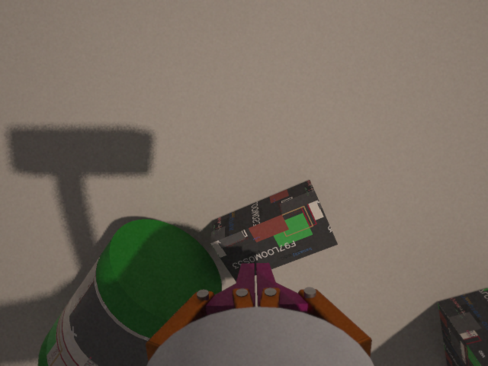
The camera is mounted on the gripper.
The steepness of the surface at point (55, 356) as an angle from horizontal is 49 degrees.
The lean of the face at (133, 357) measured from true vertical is 83 degrees.
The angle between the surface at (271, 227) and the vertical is 90 degrees.
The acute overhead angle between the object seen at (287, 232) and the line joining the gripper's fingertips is 23 degrees.
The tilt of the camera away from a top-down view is 28 degrees.
